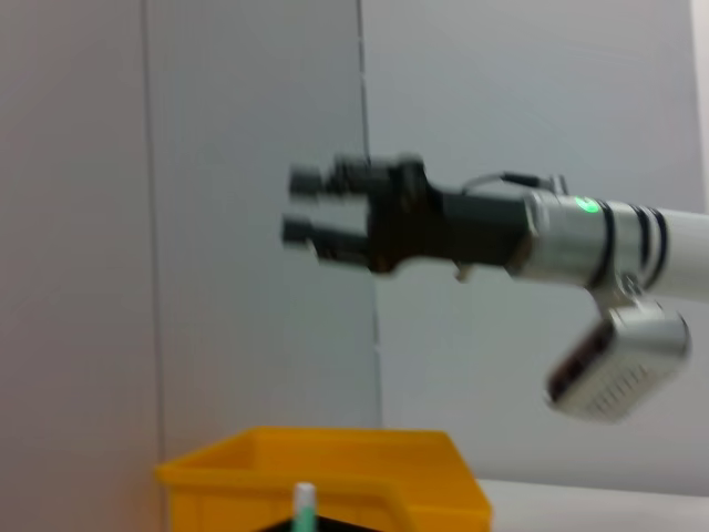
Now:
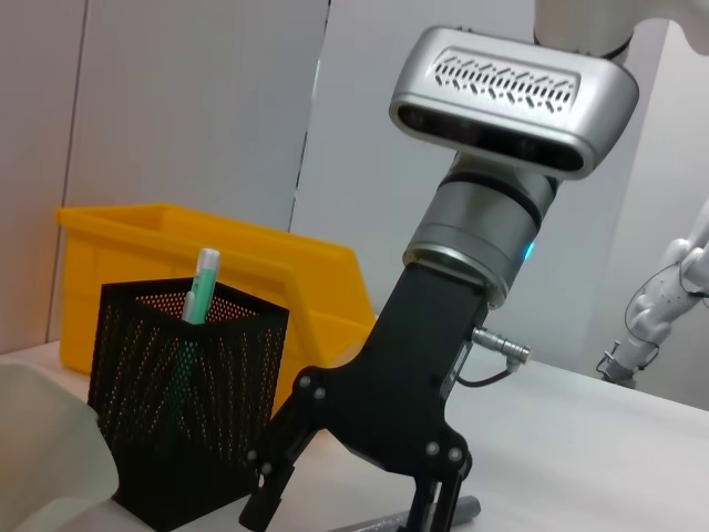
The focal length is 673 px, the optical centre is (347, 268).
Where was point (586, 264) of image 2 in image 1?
[694, 377]
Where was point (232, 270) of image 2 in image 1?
[330, 494]
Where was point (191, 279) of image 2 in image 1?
[291, 520]
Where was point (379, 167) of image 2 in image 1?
[450, 328]
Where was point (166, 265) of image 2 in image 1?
[266, 501]
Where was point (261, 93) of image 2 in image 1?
[322, 291]
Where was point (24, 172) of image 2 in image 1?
[122, 438]
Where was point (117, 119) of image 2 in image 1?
[196, 360]
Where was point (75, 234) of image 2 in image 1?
[176, 488]
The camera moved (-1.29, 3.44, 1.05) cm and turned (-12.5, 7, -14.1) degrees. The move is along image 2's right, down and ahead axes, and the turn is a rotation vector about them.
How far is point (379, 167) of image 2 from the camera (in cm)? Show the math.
In image 1: (450, 328)
Lens distortion: small
With the camera's turn undone = (450, 328) rotated by (12.5, -7, 14.1) degrees = (368, 195)
Parallax in y = 195 - 167 = 28 px
Pixels from centre = 195 - 268 = -73 px
Depth = (focal length × move down - pixels from centre × move ahead) / parallax = (673 × 3.44 - (-73) × 1.05) / 28 = (2315.12 - (-76.65)) / 28 = 2391.77 / 28 = 85.4 cm
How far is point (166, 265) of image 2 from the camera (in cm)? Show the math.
In image 1: (266, 501)
Lens distortion: small
With the camera's turn undone = (266, 501) rotated by (12.5, -7, 14.1) degrees = (151, 315)
Parallax in y = 315 - 265 = 50 px
Pixels from centre = 315 - 268 = 47 px
Depth = (focal length × move down - pixels from centre × move ahead) / parallax = (673 × 3.44 - 47 × 1.05) / 50 = (2315.12 - 49.35) / 50 = 2265.77 / 50 = 45.3 cm
